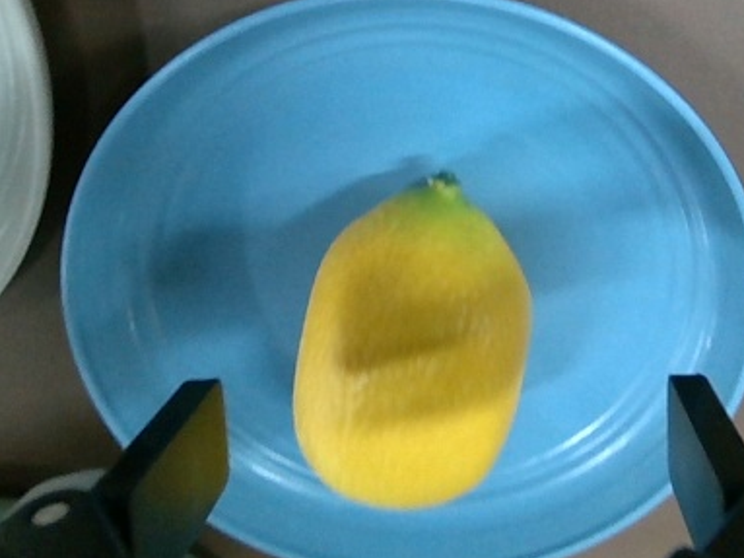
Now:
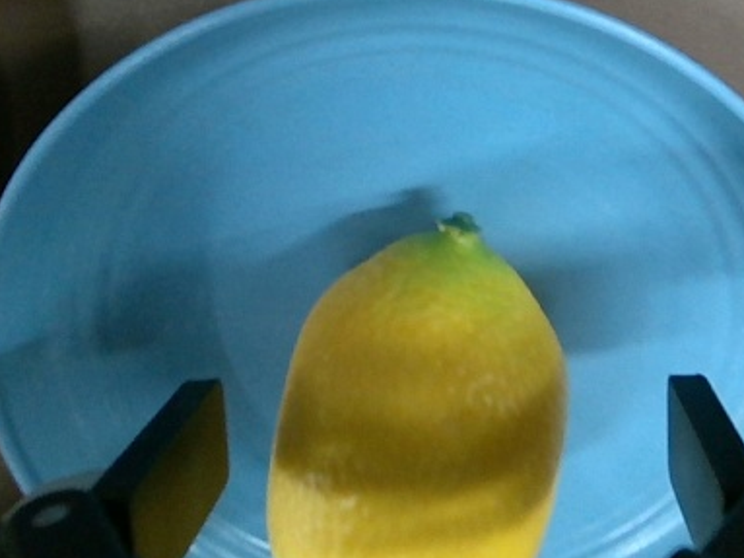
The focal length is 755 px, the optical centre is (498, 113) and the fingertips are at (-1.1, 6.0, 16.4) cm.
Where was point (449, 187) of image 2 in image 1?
[439, 155]
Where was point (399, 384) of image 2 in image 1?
[396, 296]
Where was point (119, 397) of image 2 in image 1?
[172, 329]
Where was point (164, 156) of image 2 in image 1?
[209, 133]
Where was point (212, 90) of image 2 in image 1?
[248, 78]
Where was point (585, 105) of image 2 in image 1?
[546, 88]
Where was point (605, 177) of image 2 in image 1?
[563, 147]
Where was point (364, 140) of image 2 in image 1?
[371, 118]
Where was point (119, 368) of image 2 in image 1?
[172, 306]
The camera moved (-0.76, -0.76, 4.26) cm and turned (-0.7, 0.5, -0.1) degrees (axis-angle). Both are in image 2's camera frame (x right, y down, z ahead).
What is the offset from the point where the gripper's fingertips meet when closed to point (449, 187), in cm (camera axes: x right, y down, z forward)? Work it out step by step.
Same point in image 1: (439, 155)
Lens distortion: small
Corrected for the turn = (439, 155) rotated by (0.7, -0.5, 0.1) degrees = (432, 146)
Parallax in y = 146 - 187 = -41 px
Pixels from centre = 146 - 113 = 33 px
Depth = (focal length · move down - pixels from centre · move ahead) / parallax = (755 · (-0.76) - 33 · 4.26) / (-41) = (-573.8 - 140.58) / (-41) = -714.38 / (-41) = 17.4 cm
Right of the camera = (x - centre x) · depth / focal length = (449 - 498) · 17.4 / 755 = -1.1 cm
Down from the camera = (y - centre y) · depth / focal length = (187 - 113) · 17.4 / 755 = 1.7 cm
From the fingertips = (right, down, depth) - fingertips = (-1.1, 1.7, 17.4) - (-1.1, 6.0, 16.4) = (0.0, -4.3, 1.0) cm
Would closing now pinch that exact spot? no
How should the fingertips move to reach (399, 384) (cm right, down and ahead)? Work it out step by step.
Same point in image 1: (396, 296)
Lens distortion: small
Corrected for the turn = (396, 296) rotated by (0.7, -0.5, 0.1) degrees = (389, 286)
Parallax in y = 286 - 384 = -98 px
Pixels from centre = 286 - 113 = 173 px
Depth = (focal length · move down - pixels from centre · move ahead) / parallax = (755 · (-0.76) - 173 · 4.26) / (-98) = (-573.8 - 736.98) / (-98) = -1310.78 / (-98) = 13.4 cm
Right of the camera = (x - centre x) · depth / focal length = (399 - 498) · 13.4 / 755 = -1.8 cm
Down from the camera = (y - centre y) · depth / focal length = (384 - 113) · 13.4 / 755 = 4.8 cm
From the fingertips = (right, down, depth) - fingertips = (-1.8, 4.8, 13.4) - (-1.1, 6.0, 16.4) = (-0.7, -1.2, -3.0) cm
Would closing now pinch that exact spot? maybe
